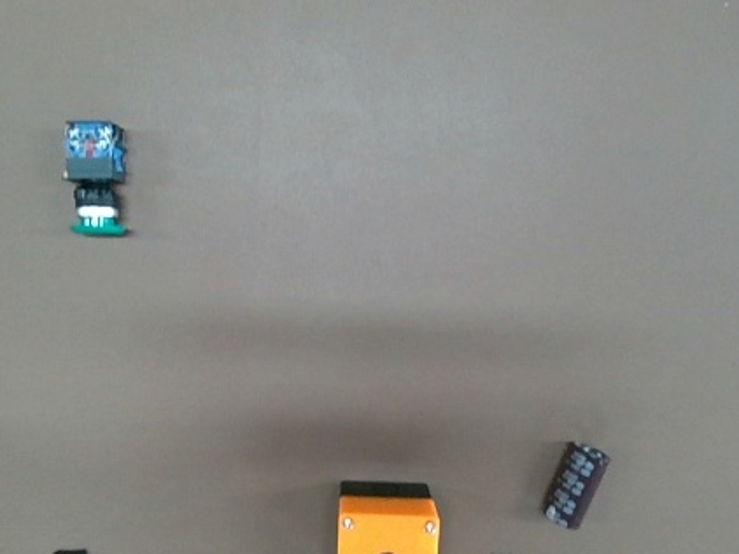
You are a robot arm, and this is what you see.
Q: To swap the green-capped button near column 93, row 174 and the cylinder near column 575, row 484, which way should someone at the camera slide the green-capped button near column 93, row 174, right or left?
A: right
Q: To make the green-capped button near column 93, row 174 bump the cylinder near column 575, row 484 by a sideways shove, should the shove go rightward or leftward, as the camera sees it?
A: rightward
